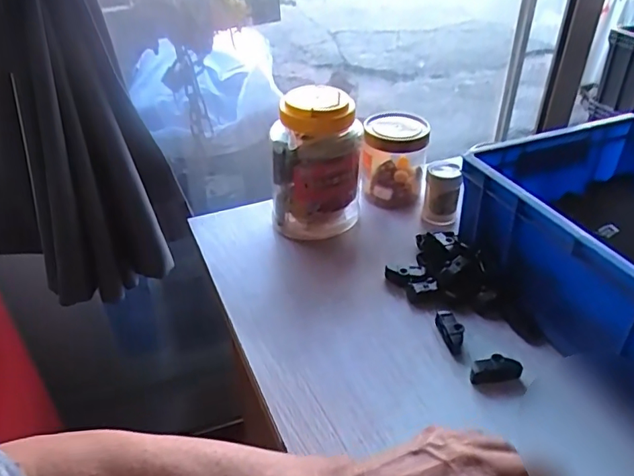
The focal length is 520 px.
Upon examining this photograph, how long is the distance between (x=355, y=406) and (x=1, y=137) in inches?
19.15

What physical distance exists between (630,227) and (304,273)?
389 millimetres

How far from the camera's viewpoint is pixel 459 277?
55.8 centimetres

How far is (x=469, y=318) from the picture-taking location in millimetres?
532

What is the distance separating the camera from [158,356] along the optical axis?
4.476 ft

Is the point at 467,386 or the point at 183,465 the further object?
the point at 467,386

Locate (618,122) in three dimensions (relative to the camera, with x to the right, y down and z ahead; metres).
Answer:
(0.374, -0.144, 0.641)

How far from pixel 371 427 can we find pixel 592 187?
43.3cm

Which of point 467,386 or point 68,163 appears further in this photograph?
point 68,163

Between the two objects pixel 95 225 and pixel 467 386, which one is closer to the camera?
pixel 467 386

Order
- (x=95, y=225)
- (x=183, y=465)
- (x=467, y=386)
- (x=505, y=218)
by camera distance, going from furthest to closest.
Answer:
1. (x=95, y=225)
2. (x=505, y=218)
3. (x=467, y=386)
4. (x=183, y=465)

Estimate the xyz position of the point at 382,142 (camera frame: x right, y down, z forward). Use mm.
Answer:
(83, -121, 660)

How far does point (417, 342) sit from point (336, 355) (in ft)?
0.285

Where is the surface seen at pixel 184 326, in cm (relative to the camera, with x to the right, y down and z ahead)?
(-34.0, 22.6, 132.5)

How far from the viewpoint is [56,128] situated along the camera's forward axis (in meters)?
0.554

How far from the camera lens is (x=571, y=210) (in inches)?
25.70

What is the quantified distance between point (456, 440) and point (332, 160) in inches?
13.20

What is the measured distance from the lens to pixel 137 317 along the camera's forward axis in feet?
4.339

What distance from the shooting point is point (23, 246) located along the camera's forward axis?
0.692 metres

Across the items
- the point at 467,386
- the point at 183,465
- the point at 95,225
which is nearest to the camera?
the point at 183,465

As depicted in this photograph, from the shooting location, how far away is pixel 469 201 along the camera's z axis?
1.929 feet

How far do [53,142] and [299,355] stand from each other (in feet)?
1.176

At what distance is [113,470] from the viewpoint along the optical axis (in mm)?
333
